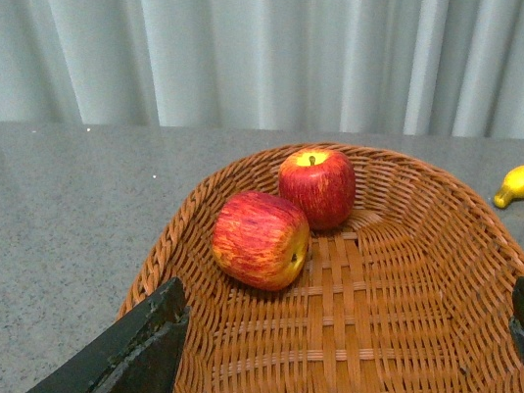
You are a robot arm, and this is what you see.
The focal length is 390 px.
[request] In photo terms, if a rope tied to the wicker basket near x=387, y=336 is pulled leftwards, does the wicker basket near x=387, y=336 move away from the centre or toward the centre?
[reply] toward the centre
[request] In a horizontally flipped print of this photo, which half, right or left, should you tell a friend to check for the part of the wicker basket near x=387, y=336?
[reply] left
